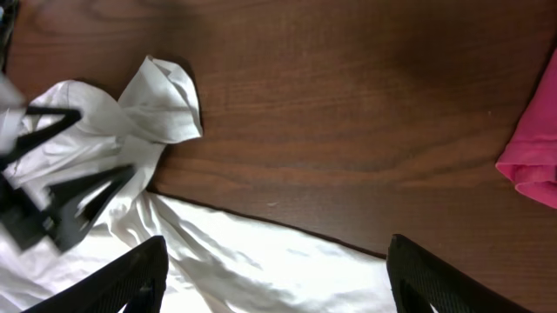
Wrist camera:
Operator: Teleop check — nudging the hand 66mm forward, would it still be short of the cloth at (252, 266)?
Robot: yes
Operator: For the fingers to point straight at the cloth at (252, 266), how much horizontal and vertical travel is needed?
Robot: 24mm to the left and 151mm down
